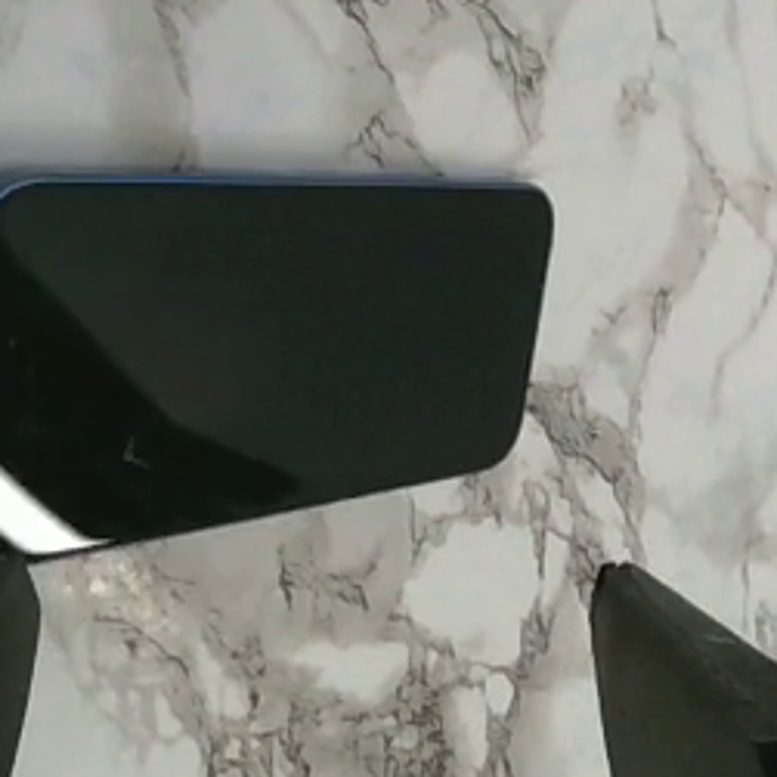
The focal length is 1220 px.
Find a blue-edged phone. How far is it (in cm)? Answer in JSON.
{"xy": [193, 354], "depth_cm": 23.3}
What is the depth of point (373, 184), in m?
0.250
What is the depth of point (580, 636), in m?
0.365
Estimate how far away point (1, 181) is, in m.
0.200
